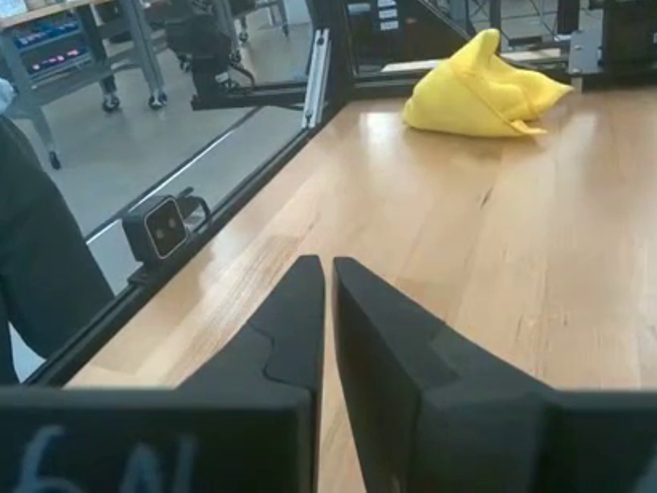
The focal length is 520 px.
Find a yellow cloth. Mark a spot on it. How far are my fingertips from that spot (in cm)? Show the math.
Where the fingertips would meet: pixel (322, 294), depth ~ 10.9 cm
Yellow cloth: pixel (479, 97), depth ~ 54.9 cm
Forward = object depth - fingertip depth = 54.9 - 10.9 = 44.0 cm
Right of the fingertips ~ 21.0 cm
Down from the fingertips ~ -13.4 cm
Distance = sqrt(forward**2 + right**2 + down**2) = sqrt(44.0**2 + 21.0**2 + (-13.4)**2) = 50.6 cm
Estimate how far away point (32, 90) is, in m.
3.56
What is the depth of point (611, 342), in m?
0.29
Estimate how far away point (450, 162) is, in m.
0.54
